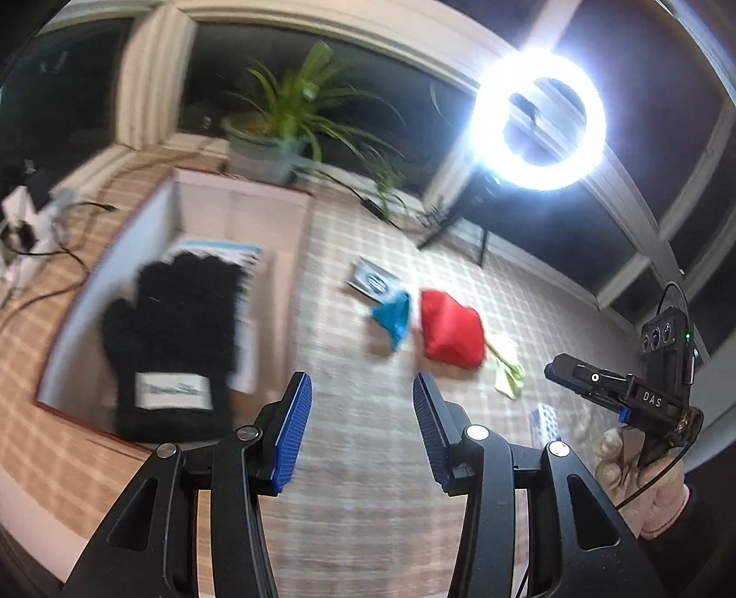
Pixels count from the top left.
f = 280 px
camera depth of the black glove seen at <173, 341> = 14.9 centimetres
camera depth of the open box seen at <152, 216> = 24.0 centimetres
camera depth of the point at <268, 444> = 7.2 centimetres
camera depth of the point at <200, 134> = 48.9 centimetres
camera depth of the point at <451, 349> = 34.1 centimetres
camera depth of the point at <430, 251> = 54.6 centimetres
